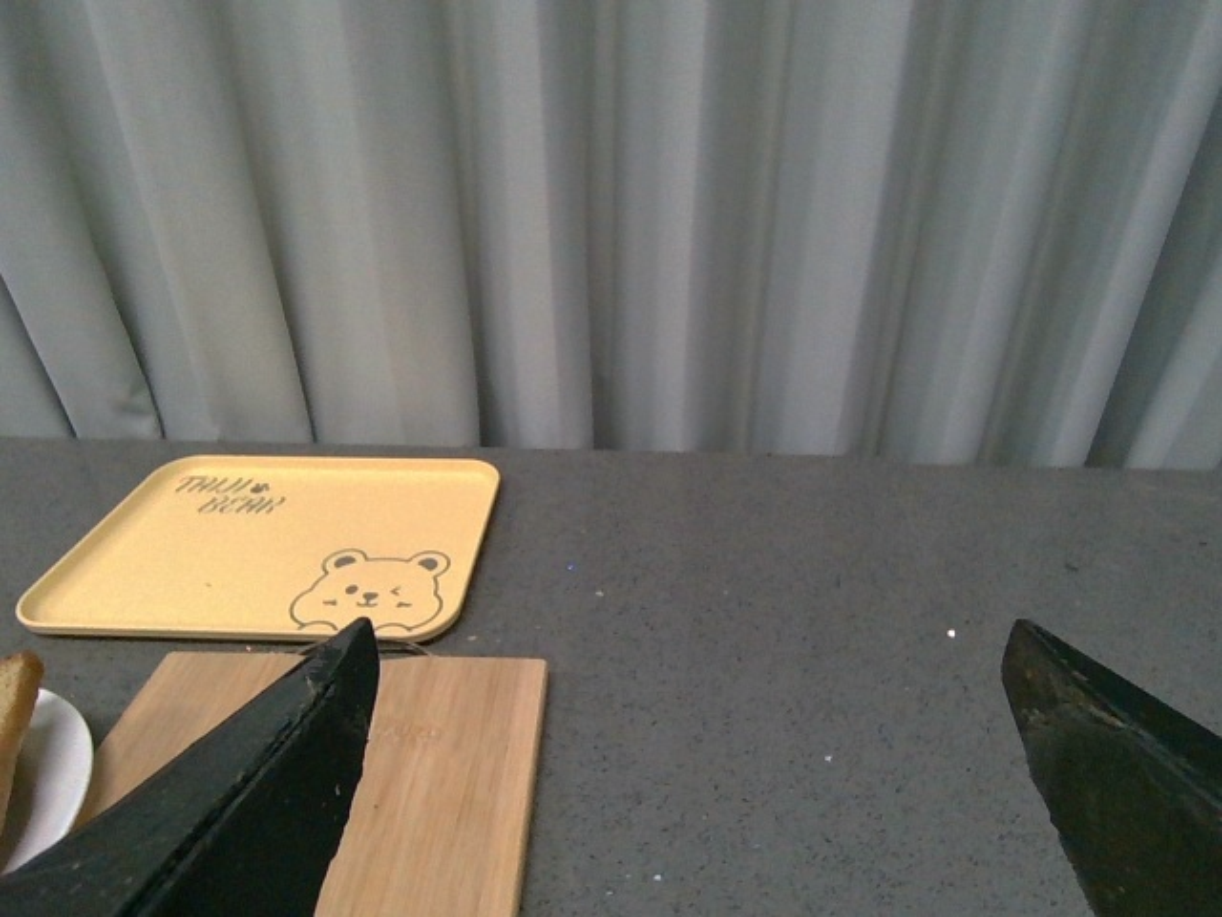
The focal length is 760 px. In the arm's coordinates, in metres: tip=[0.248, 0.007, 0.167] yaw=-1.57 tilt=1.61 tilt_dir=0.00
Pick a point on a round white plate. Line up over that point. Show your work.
Round white plate: pixel (58, 749)
Where the gripper would land: below the image
Offset right in the image ≈ -0.309 m
Offset up in the image ≈ 0.204 m
Image right, in the arm's axes = (cos(yaw), sin(yaw)) = (cos(-1.57), sin(-1.57)) = (0.001, -1.000)
Image up, in the arm's axes = (-sin(yaw), cos(yaw)) = (1.000, 0.001)
Move = offset right · image right + offset up · image up = -0.309 · (0.001, -1.000) + 0.204 · (1.000, 0.001) = (0.204, 0.309) m
New position = tip + move = (0.248, 0.007) + (0.204, 0.309) = (0.452, 0.316) m
Distance to move = √(0.204² + 0.309²) = 0.370 m
Already lined up (within 0.02 m)? 0.370 ≥ 0.02, so no
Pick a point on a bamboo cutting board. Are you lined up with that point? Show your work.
Bamboo cutting board: pixel (440, 822)
Where the gripper would land: below the image
Offset right in the image ≈ -0.099 m
Offset up in the image ≈ 0.166 m
Image right, in the arm's axes = (cos(yaw), sin(yaw)) = (cos(-1.57), sin(-1.57)) = (0.001, -1.000)
Image up, in the arm's axes = (-sin(yaw), cos(yaw)) = (1.000, 0.001)
Move = offset right · image right + offset up · image up = -0.099 · (0.001, -1.000) + 0.166 · (1.000, 0.001) = (0.166, 0.099) m
New position = tip + move = (0.248, 0.007) + (0.166, 0.099) = (0.414, 0.106) m
Distance to move = √(0.166² + 0.099²) = 0.193 m
Lined up (within 0.02 m)? 0.193 ≥ 0.02, so no
